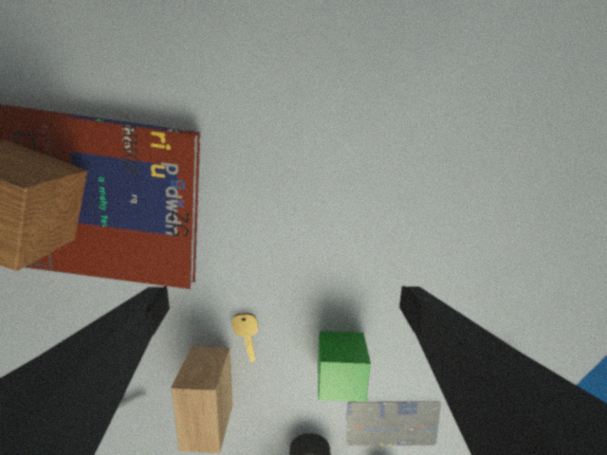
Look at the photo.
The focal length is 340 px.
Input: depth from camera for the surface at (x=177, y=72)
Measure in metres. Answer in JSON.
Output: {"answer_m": 0.229}
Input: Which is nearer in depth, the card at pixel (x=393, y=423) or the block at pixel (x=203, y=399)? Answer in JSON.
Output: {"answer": "block"}
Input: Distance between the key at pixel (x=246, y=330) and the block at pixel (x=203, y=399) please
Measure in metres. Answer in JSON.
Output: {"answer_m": 0.060}
